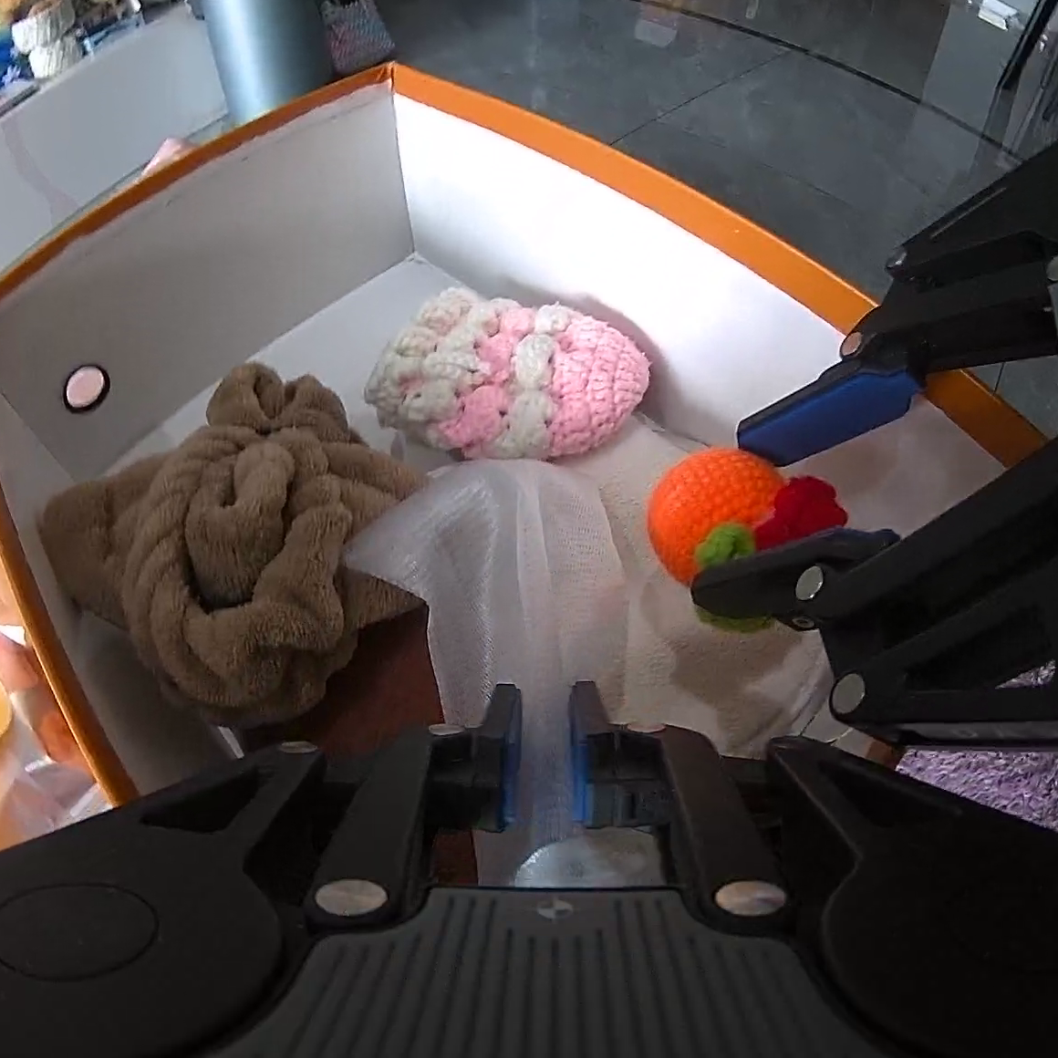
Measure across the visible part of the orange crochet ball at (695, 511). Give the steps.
Real size ≈ 3.8 cm
Endpoints: (653, 548), (759, 457)
Apparent size = sqrt((759 - 653)^2 + (548 - 457)^2) = 140 px
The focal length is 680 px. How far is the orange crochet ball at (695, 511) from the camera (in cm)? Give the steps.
Distance from the camera = focal length * real size / apparent size = 680 * 3.8 / 140 = 18.5 cm
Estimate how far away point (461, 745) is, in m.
0.102
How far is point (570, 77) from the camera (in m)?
1.283
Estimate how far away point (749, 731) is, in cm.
20.1
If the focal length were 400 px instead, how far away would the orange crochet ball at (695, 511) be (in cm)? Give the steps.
Distance from the camera = focal length * real size / apparent size = 400 * 3.8 / 140 = 10.9 cm
